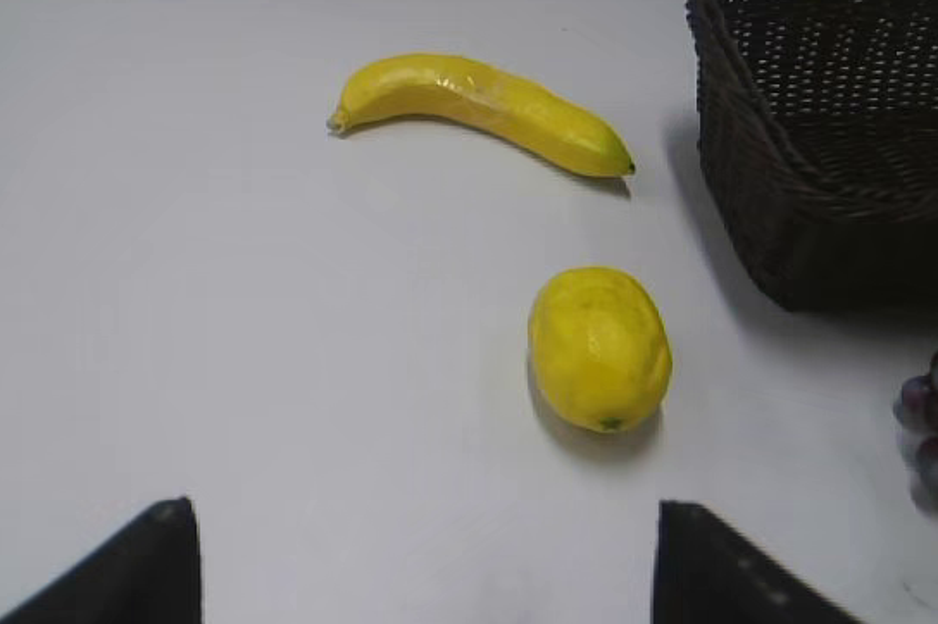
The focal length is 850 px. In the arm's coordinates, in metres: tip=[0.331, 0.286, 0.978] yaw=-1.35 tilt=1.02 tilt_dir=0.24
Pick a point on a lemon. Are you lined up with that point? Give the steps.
Lemon: pixel (600, 349)
Going straight down, the gripper lands: below the image
Error right in the image ≈ 0.070 m
Error up in the image ≈ 0.152 m
Image right, in the arm's axes = (cos(yaw), sin(yaw)) = (cos(-1.35), sin(-1.35)) = (0.219, -0.976)
Image up, in the arm's axes = (-sin(yaw), cos(yaw)) = (0.976, 0.219)
Move = error right × image right + error up × image up = 0.070 × (0.219, -0.976) + 0.152 × (0.976, 0.219) = (0.164, -0.035) m
Goal = tip + move = (0.331, 0.286) + (0.164, -0.035) = (0.495, 0.251) m
Distance to move = √(0.164² + (-0.035)²) = 0.168 m
Lined up (within 0.02 m)? 0.168 ≥ 0.02, so no
